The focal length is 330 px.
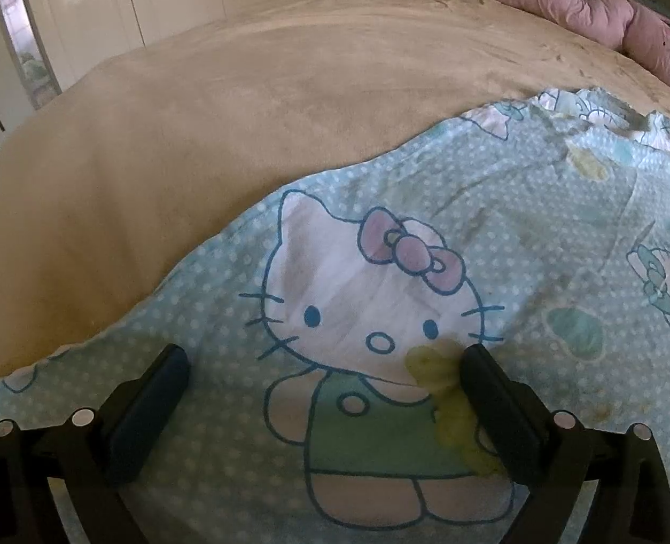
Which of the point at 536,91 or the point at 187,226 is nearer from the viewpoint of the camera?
the point at 187,226

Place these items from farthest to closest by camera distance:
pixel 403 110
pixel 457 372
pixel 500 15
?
pixel 500 15 → pixel 403 110 → pixel 457 372

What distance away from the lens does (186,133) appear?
16.5 cm

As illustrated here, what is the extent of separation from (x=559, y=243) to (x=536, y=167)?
0.05 metres

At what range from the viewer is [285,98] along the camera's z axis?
184mm

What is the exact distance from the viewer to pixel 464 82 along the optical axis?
20.6cm

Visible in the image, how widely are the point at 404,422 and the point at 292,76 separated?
228mm

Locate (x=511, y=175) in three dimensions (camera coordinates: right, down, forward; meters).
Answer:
(0.083, -0.044, 0.134)

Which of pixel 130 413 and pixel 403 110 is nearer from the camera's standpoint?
pixel 130 413

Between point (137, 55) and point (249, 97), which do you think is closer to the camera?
point (249, 97)

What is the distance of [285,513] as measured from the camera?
64mm

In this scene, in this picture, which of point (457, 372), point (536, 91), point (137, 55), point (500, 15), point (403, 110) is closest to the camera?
point (457, 372)

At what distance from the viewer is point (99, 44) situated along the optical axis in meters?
0.82

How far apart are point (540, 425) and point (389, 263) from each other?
0.07 m

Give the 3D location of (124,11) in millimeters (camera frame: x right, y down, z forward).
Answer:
(-834, -1039, 793)

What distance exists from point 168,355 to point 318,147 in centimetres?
11.5

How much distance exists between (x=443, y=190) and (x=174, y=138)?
149mm

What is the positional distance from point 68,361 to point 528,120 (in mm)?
265

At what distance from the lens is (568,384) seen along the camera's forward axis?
77 mm

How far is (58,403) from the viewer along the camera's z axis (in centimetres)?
7.4

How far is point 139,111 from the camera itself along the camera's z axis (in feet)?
0.64

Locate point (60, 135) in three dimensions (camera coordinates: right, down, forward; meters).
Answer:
(-0.239, -0.117, 0.193)

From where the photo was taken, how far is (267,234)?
0.368ft
